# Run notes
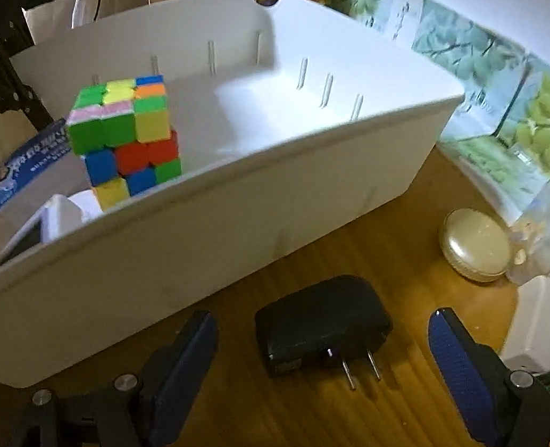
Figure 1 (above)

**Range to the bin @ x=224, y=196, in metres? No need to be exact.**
0.11

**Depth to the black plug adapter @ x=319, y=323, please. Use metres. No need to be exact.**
0.14

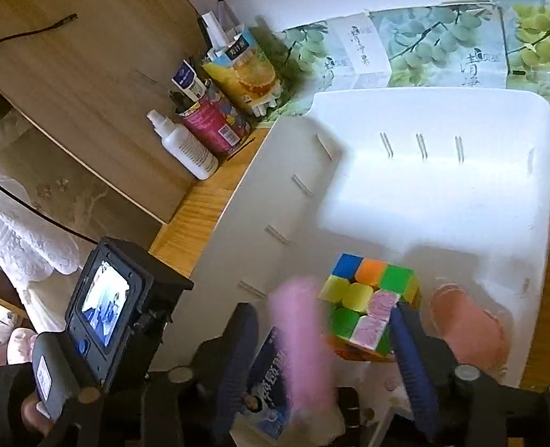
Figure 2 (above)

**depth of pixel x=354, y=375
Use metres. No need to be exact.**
0.23

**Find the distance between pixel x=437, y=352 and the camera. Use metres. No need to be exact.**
0.08

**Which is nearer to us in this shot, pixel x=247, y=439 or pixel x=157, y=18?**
pixel x=247, y=439

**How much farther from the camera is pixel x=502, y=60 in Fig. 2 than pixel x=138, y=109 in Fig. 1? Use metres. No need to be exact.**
0.13

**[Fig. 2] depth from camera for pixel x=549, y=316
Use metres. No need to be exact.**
0.17

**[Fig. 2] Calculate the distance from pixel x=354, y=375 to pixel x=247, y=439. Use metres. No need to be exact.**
0.11

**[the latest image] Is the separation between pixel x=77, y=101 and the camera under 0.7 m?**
yes

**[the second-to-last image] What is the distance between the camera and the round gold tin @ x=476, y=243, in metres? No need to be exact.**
0.17

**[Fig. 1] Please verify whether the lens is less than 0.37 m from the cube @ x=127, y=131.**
yes

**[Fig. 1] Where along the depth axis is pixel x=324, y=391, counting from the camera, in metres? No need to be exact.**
0.14

